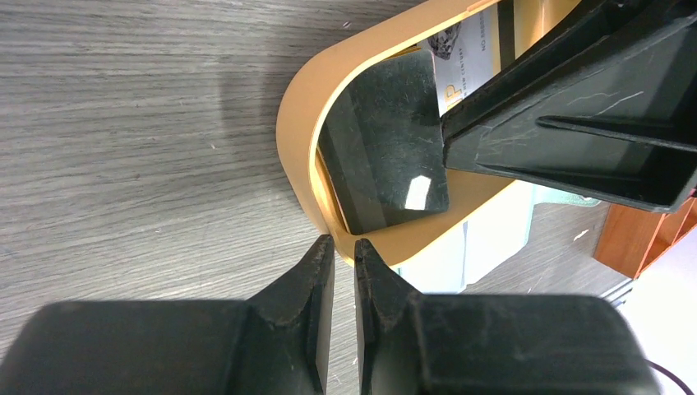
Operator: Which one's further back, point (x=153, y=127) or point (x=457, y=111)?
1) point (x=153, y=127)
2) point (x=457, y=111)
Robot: 2)
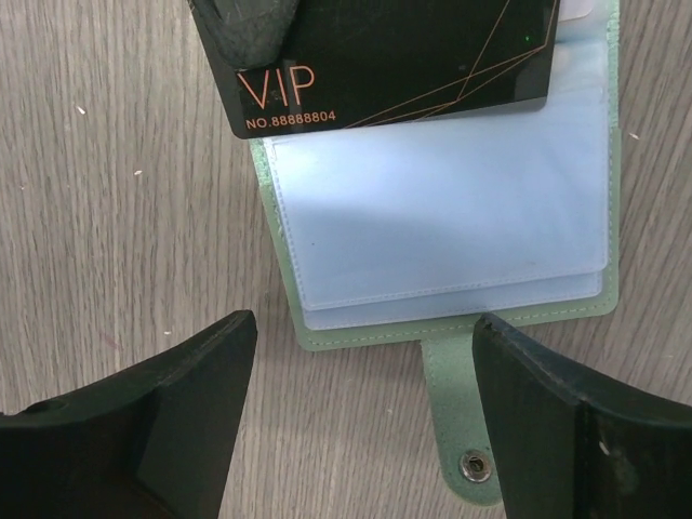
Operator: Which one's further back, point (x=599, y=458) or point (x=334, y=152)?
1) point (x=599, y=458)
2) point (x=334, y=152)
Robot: 2)
